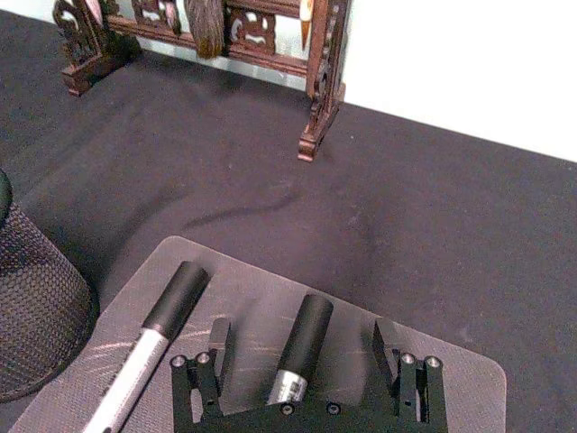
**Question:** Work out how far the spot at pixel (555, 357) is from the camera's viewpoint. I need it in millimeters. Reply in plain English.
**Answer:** About 205 millimeters from the camera.

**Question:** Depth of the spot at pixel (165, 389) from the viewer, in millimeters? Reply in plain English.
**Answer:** 189 millimeters from the camera.

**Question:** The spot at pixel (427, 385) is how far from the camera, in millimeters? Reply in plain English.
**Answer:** Depth: 127 millimeters.

